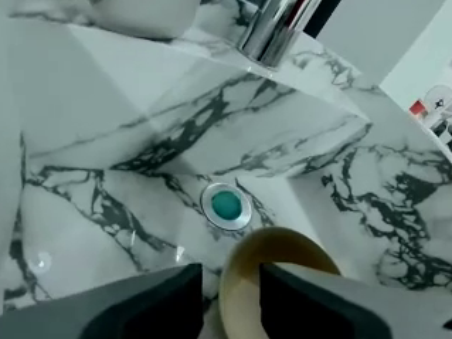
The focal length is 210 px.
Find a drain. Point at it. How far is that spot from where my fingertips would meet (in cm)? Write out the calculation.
Where the fingertips would meet: at (247, 258), depth ~ 11.0 cm
Drain: at (227, 207), depth ~ 23.0 cm
Forward = object depth - fingertip depth = 23.0 - 11.0 = 12.0 cm
Right of the fingertips ~ -1.4 cm
Down from the fingertips ~ -0.2 cm
Straight-line distance = sqrt(forward**2 + right**2 + down**2) = sqrt(12.0**2 + (-1.4)**2 + (-0.2)**2) = 12.1 cm
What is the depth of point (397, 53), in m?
0.329
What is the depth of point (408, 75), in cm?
35.9
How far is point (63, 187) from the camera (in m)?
0.160
